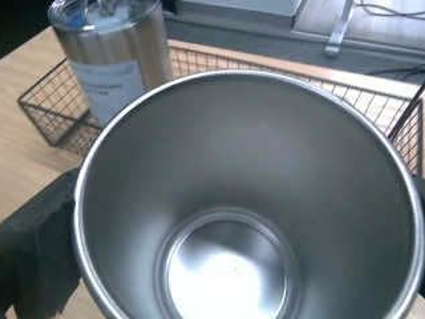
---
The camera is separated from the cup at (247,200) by 4.4 inches.
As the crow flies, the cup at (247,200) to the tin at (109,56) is 6.5 inches.
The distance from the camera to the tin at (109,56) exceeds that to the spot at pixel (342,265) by 5.1 inches.
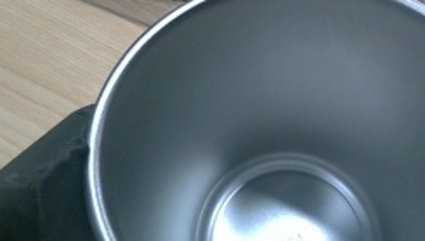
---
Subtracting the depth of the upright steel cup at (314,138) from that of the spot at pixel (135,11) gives 6.7 inches.
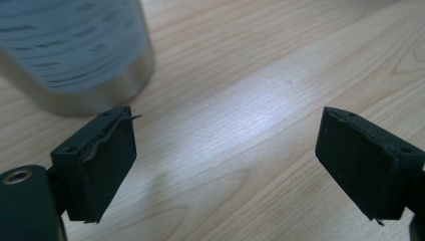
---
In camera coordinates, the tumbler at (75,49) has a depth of 3.8 inches.
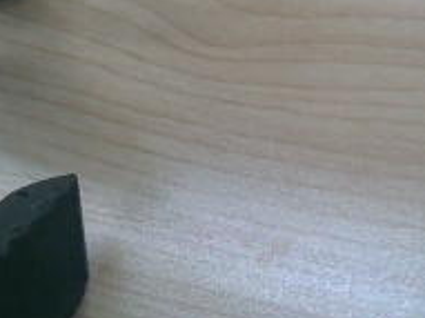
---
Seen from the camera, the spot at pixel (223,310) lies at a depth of 3.9 inches.
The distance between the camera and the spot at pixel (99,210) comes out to 4.3 inches.
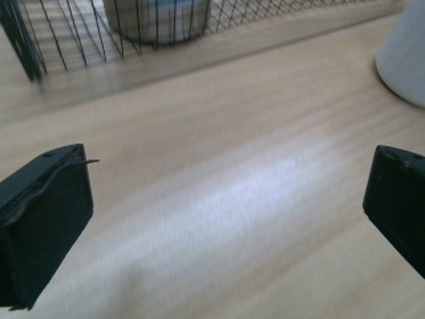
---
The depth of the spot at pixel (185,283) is 5.5 inches.
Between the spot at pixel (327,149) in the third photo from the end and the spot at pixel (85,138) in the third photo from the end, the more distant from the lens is the spot at pixel (327,149) in the third photo from the end.
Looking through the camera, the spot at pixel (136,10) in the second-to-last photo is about 5.5 inches away.
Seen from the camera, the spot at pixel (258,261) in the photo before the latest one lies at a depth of 4.0 inches.
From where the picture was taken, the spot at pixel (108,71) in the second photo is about 9.8 inches away.
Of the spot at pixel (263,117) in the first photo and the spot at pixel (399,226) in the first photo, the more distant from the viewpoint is the spot at pixel (263,117) in the first photo.
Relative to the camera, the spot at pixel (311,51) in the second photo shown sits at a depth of 3.6 inches.
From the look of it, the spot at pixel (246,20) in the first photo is 69.5 inches from the camera.
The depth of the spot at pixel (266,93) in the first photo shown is 3.5 inches.
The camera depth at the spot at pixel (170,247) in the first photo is 4.3 inches.
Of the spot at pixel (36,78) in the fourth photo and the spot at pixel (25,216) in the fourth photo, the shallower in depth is the spot at pixel (25,216) in the fourth photo.
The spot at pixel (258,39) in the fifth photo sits 9.6 inches from the camera.
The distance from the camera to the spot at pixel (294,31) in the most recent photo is 10.1 inches.
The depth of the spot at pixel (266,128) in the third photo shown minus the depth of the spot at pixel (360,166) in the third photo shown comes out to 2.7 inches.
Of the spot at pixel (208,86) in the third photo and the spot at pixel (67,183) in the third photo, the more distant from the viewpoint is the spot at pixel (208,86) in the third photo.
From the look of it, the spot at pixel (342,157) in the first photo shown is 3.4 inches from the camera.
